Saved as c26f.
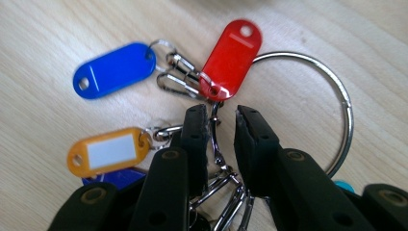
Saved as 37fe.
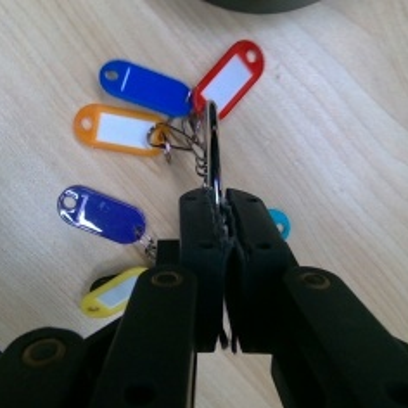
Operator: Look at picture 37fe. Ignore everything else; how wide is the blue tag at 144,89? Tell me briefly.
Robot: Just about 18 mm.
